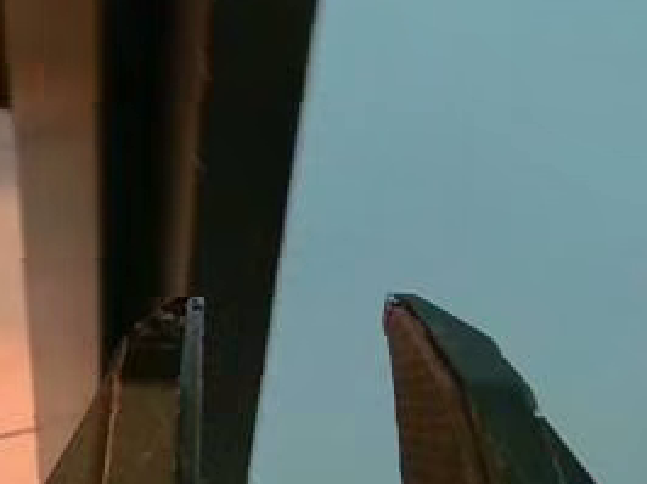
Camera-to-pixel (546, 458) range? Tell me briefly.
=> About 82 mm from the camera.
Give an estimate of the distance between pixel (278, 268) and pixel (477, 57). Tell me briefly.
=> About 72 mm, straight-line.
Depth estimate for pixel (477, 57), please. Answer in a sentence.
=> I'd estimate 236 mm.
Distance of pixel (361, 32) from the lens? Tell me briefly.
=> Close to 216 mm.
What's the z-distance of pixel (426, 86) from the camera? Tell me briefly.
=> 236 mm from the camera.
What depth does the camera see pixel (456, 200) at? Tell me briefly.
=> Somewhere near 269 mm.
